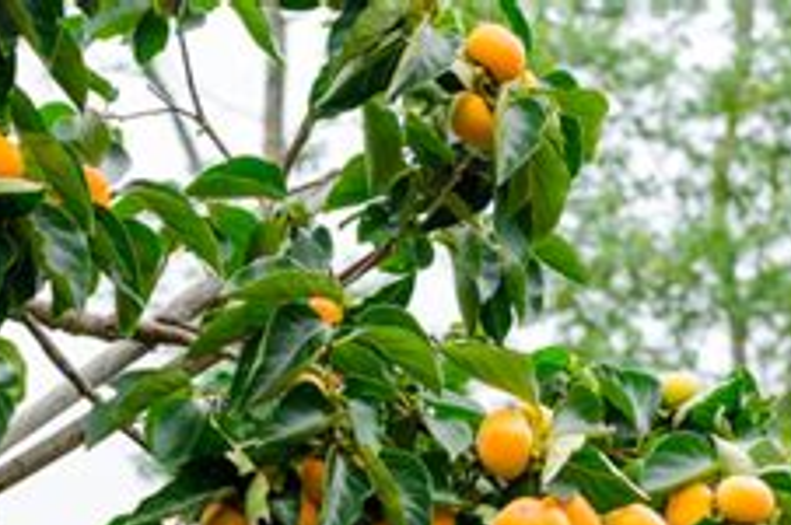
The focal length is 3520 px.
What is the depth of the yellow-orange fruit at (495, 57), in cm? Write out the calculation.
Edges: (463, 52), (526, 52)
Actual size ≈ 6.0 cm
Apparent size = 526 − 463 = 63 px
Depth = focal length × actual size ÷ apparent size = 3520 × 6.0 ÷ 63 = 335.2 cm
